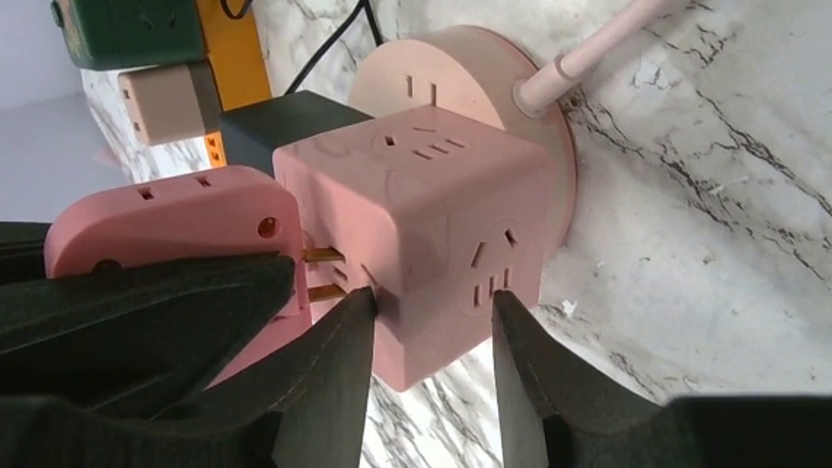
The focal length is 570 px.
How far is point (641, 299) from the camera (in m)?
0.197
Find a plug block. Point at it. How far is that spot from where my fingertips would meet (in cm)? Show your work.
Where the fingertips would meet: pixel (433, 304), depth ≈ 14.9 cm
Plug block: pixel (430, 199), depth ≈ 14.1 cm
Ahead = object depth - fingertip depth = 14.1 - 14.9 = -0.8 cm
Right of the fingertips ≈ 0.0 cm
Down from the fingertips ≈ -2.7 cm
Straight-line distance = √(ahead² + right² + down²) = √((-0.8)² + 0.0² + (-2.7)²) = 2.8 cm
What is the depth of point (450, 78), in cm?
18.5
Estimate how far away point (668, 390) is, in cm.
20.2
